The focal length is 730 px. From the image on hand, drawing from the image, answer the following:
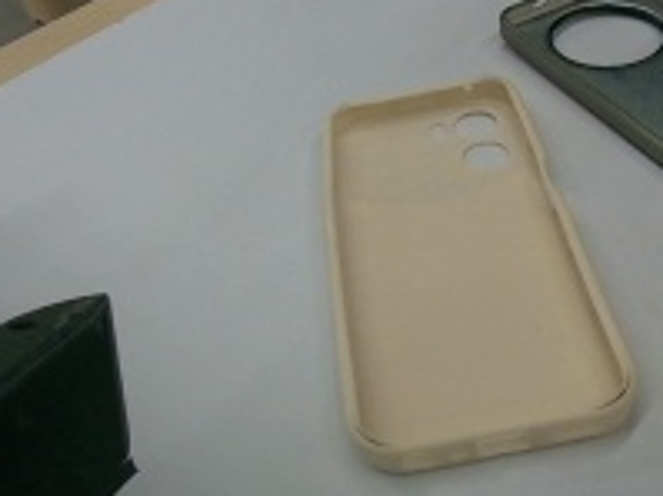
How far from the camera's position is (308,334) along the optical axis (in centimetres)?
23.9

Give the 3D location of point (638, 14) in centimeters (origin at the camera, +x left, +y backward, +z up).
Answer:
(-14.6, -33.2, 11.1)

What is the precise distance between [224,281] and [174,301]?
0.02 metres

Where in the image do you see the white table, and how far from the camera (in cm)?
[211,118], 34.6 cm

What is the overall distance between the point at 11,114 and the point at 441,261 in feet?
0.83

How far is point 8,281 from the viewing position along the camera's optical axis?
11.45 inches

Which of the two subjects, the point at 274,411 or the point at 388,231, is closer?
the point at 274,411

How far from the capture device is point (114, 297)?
0.891 feet

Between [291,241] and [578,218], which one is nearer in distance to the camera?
[578,218]

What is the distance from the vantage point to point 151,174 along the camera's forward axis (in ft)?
1.06

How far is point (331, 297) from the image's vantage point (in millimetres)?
248

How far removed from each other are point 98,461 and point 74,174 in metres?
0.27

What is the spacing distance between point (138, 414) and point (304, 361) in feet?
0.17

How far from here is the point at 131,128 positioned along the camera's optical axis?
35.5 centimetres

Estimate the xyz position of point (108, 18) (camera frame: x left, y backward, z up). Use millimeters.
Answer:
(144, -498, 151)

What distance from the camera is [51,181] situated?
336 millimetres

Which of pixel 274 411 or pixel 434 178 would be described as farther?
pixel 434 178

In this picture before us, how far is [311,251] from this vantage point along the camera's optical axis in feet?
0.88
